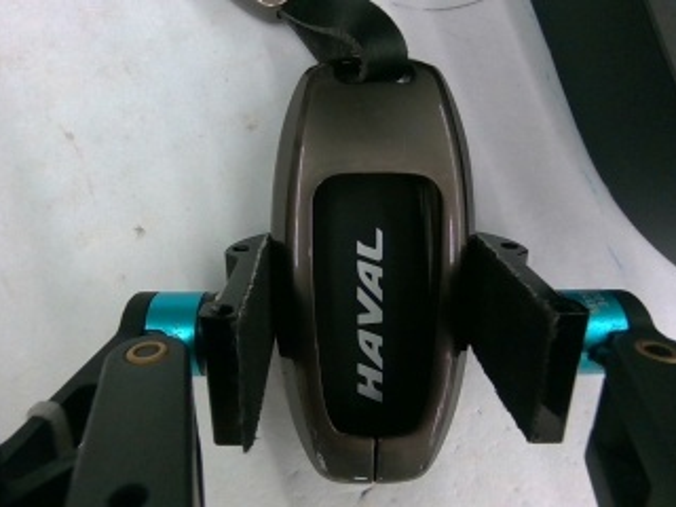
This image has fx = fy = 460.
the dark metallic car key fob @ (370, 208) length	8.2 centimetres
